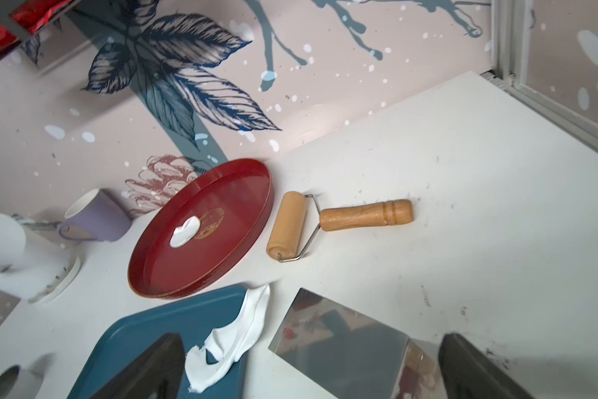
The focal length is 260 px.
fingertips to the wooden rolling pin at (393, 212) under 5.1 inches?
No
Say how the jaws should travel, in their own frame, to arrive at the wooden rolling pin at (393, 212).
Right by 3.8 inches, down by 2.6 inches and forward by 8.2 inches
